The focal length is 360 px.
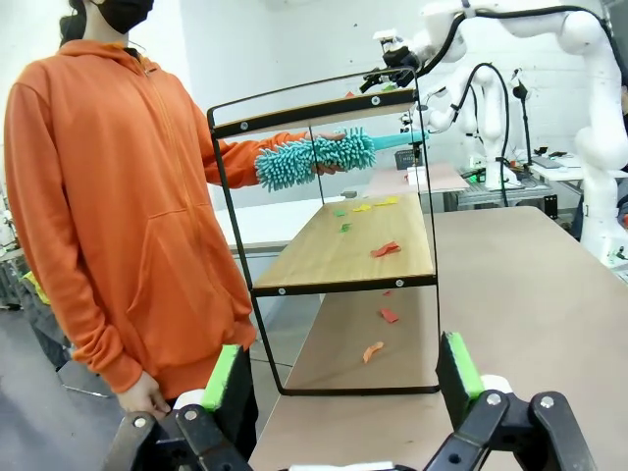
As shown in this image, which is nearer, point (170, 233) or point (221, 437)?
point (221, 437)

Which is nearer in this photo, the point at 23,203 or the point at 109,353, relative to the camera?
the point at 23,203

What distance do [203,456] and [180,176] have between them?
59.8 centimetres

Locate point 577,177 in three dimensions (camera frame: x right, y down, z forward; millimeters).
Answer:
(1546, -377, 1666)

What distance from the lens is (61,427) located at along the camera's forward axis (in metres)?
1.524

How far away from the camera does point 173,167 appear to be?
1.933 ft

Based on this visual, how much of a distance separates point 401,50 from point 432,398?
83.8 centimetres

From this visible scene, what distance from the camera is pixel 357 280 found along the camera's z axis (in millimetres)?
361

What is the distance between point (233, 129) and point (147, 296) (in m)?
0.346

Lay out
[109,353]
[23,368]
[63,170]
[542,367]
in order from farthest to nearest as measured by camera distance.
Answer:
[23,368] > [109,353] > [63,170] > [542,367]

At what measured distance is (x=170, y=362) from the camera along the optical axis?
0.558 metres

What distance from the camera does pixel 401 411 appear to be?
1.219 feet

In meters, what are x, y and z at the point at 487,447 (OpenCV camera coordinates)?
(0.043, 0.052, 0.071)

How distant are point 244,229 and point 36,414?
1.965 metres

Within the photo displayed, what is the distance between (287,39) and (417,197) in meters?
3.285

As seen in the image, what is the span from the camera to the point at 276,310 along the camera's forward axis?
2.548 meters

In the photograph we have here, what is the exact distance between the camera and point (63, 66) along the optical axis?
407 millimetres

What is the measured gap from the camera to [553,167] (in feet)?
6.169

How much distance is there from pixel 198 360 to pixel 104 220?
0.305 meters

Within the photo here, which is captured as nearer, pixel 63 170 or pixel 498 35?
pixel 63 170

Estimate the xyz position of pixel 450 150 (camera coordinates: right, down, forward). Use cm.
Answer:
(133.4, -88.7, 323.7)

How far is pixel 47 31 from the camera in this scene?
1.241m

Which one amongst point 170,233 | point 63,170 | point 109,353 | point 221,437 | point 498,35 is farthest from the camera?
point 498,35
